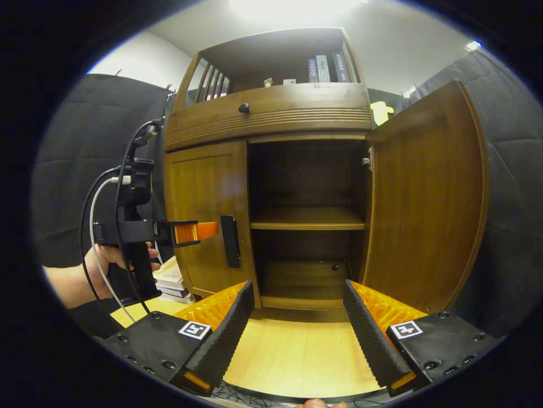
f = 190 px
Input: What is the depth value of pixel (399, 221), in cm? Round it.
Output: 22
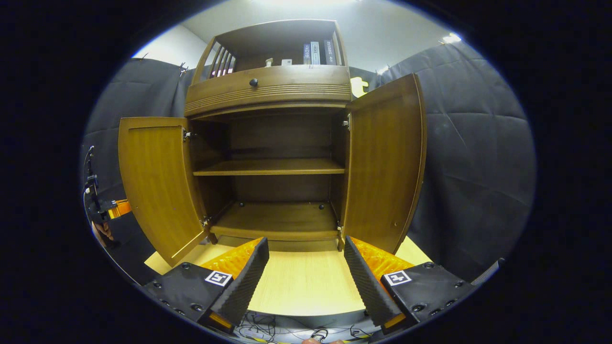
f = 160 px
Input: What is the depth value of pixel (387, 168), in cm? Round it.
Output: 25
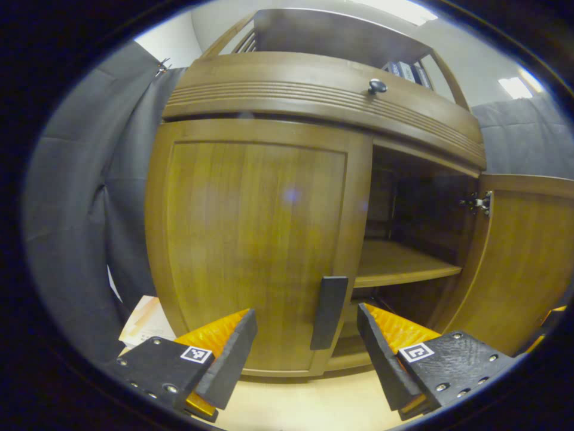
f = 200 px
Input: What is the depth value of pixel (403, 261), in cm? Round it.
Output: 34
